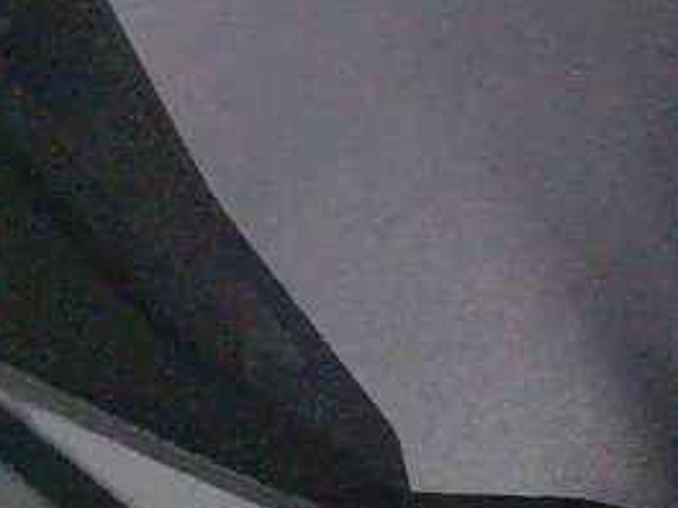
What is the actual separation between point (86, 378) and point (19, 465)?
0.043 m

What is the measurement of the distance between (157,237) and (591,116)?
0.077m

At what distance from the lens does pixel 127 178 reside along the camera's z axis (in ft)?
0.295

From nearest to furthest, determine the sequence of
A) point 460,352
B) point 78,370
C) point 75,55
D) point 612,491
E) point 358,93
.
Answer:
1. point 78,370
2. point 75,55
3. point 612,491
4. point 460,352
5. point 358,93

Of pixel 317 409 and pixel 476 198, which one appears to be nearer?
pixel 317 409

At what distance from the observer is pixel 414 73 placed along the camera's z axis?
0.172 m

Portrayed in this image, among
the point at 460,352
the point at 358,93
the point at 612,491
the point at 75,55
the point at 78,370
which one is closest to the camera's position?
the point at 78,370

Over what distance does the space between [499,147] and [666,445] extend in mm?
53

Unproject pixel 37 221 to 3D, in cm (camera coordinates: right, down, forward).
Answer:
(-1.9, -0.2, 6.7)

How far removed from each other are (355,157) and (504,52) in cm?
3.7

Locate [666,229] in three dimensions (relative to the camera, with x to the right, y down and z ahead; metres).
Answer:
(0.042, -0.003, 0.128)

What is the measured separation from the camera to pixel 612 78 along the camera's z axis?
138mm

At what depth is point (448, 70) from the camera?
0.165 m

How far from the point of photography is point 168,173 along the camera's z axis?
99 mm

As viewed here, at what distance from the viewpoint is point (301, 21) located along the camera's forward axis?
0.662 ft

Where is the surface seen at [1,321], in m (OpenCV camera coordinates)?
(-0.022, 0.005, 0.068)

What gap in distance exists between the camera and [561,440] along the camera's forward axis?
136 millimetres

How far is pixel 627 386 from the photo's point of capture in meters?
0.129

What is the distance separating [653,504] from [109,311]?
0.081 metres

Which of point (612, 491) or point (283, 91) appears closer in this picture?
point (612, 491)

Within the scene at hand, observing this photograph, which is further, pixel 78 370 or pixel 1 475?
pixel 1 475

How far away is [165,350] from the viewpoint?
7.5 cm
